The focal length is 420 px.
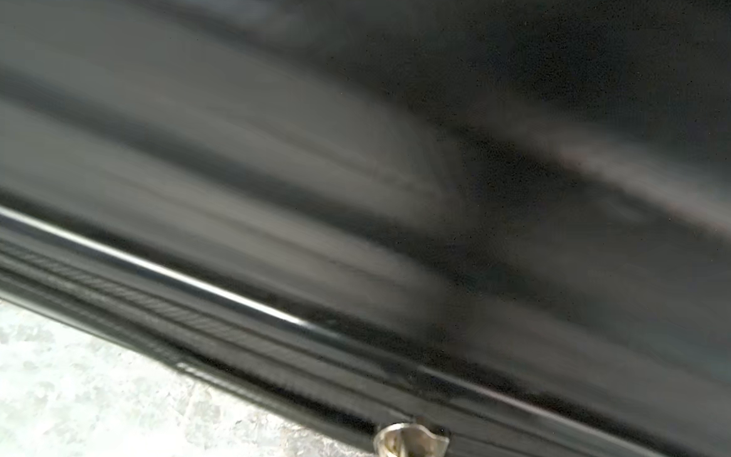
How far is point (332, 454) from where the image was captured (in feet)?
0.58

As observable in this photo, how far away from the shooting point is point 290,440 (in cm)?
17.8

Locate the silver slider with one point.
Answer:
[410,442]

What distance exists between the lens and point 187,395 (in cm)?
18.1

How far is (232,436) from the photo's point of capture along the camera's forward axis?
17.5cm

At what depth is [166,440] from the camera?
0.17 meters

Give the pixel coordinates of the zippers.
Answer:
(261, 350)
